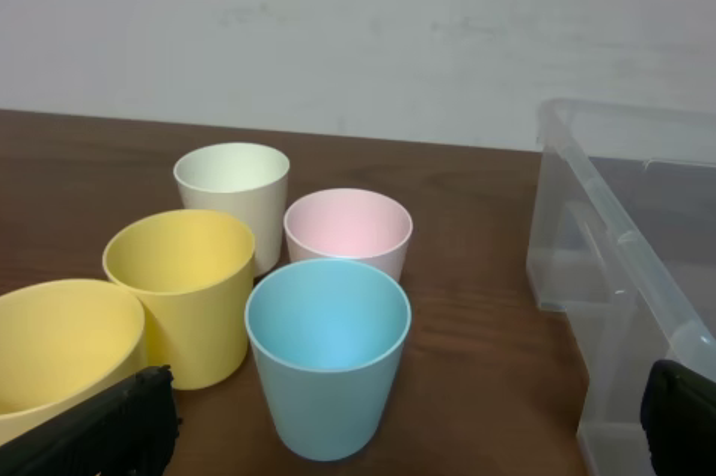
With the camera as the reference point, is the blue cup at (327, 308) closer or farther than the container at (703, 255)?
a: farther
b: closer
b
Taking the container at (703, 255) as the reference point, is the blue cup at (327, 308) to the right or to the left in the picture?
a: right
b: left
b
Would a person carrying the blue cup at (327, 308) over to the yellow cup at (177, 258) have to move it toward the right or the left side of the photo?
a: right
b: left
b
Choose right or left: where are the gripper jaws relative to the pink cup at (347, 223) in the photo?
a: right
b: left
a
